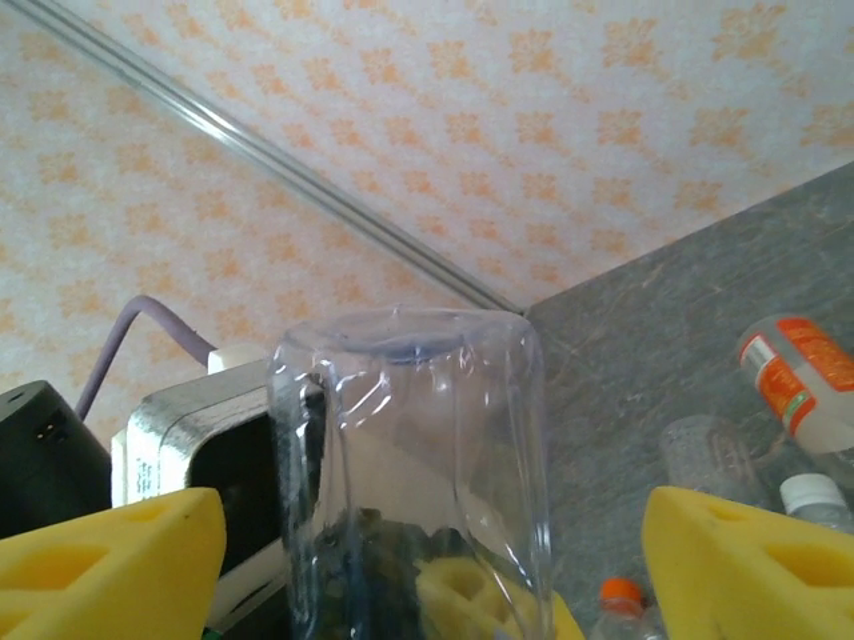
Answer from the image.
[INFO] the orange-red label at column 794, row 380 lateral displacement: 23.8 centimetres to the right
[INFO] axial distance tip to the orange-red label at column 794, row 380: 21.9 centimetres
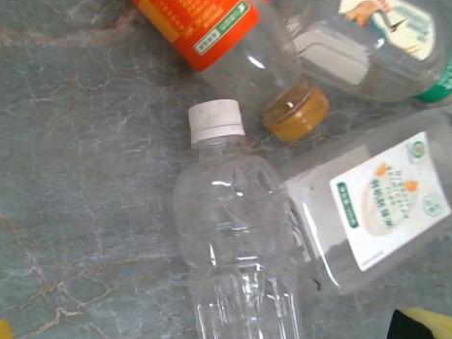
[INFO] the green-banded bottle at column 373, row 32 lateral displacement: 10.6 centimetres to the right
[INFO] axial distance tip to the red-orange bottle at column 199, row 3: 15.0 centimetres
